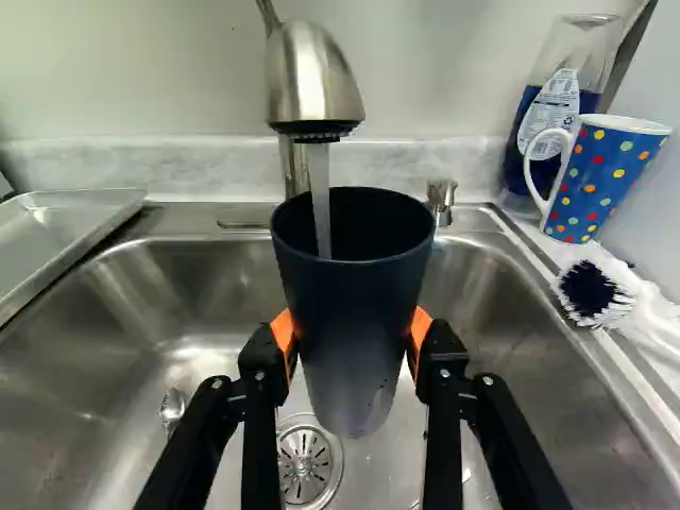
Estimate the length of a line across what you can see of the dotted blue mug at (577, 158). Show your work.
Actual size ≈ 11.2 cm
Endpoints: (543, 132), (625, 194)
Apparent size = √((625 − 543)² + (194 − 132)²) = 103 px
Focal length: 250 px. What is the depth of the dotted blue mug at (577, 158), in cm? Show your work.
Distance from the camera = focal length × actual size ÷ apparent size = 250 × 11.2 ÷ 103 = 27.2 cm
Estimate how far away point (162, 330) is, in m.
0.361
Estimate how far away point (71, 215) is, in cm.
33.2
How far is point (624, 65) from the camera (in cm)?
28.7
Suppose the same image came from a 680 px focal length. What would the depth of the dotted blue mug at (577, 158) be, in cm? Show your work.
Distance from the camera = focal length × actual size ÷ apparent size = 680 × 11.2 ÷ 103 = 73.9 cm
